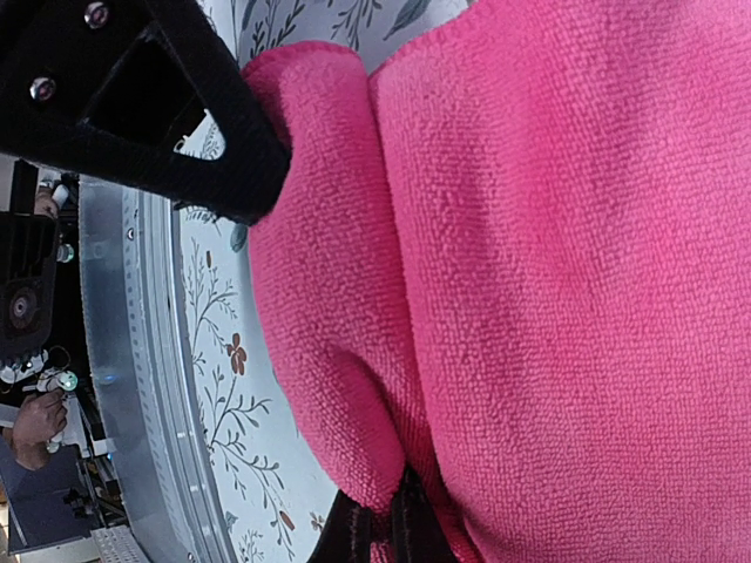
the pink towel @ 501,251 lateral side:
Right.
